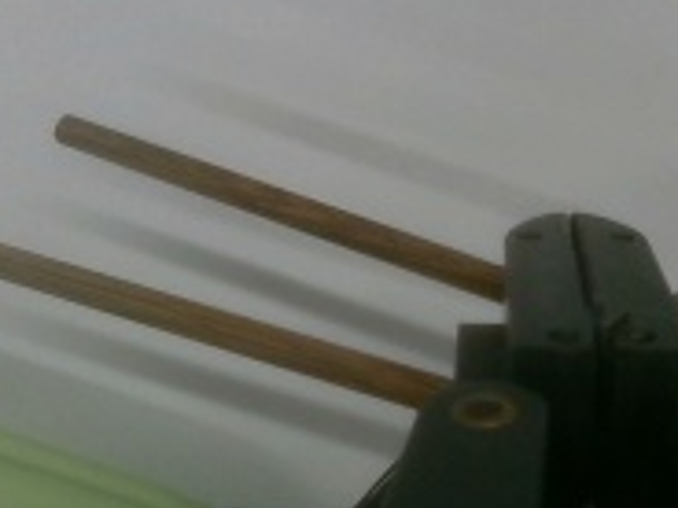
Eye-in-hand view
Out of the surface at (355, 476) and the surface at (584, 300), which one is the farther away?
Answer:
The surface at (355, 476)
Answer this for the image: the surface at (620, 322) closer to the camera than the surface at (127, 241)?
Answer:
Yes
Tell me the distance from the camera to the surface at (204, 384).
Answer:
14.4 centimeters
